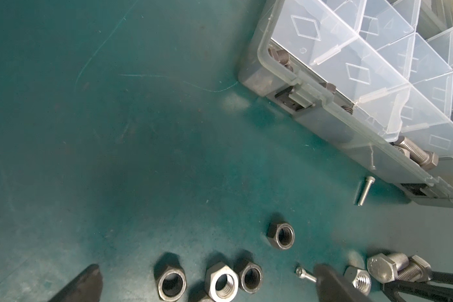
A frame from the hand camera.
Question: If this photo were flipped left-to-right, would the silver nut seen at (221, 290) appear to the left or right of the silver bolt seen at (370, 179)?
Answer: Right

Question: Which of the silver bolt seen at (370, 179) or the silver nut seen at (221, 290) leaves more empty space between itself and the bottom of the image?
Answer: The silver bolt

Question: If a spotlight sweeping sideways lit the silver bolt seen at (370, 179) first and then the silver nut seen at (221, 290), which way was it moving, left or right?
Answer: Left

